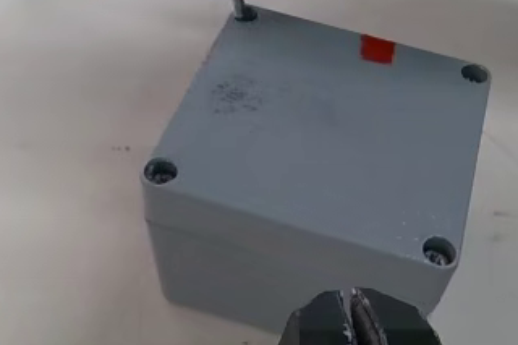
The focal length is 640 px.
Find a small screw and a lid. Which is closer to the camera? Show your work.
Small screw: pixel (240, 2), depth ~ 17.7 cm
Lid: pixel (318, 133), depth ~ 15.6 cm
Comparison: 15.6 < 17.7
Closer to the camera: lid
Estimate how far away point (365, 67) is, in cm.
17.1
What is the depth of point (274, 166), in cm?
15.0
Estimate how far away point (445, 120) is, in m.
0.163
